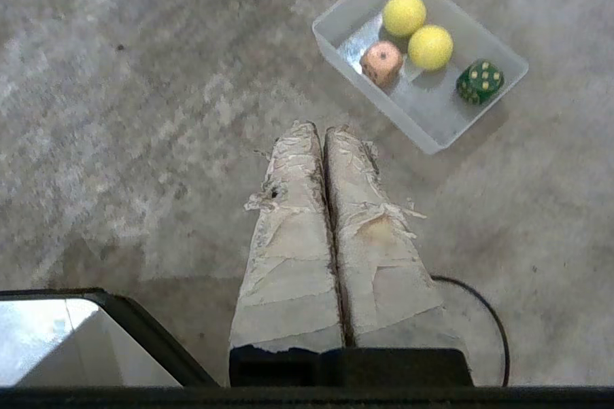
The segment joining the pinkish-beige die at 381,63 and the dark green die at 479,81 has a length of 5.7 in.
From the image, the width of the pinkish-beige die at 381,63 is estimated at 2.4 in.
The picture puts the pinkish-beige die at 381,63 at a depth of 25.9 in.
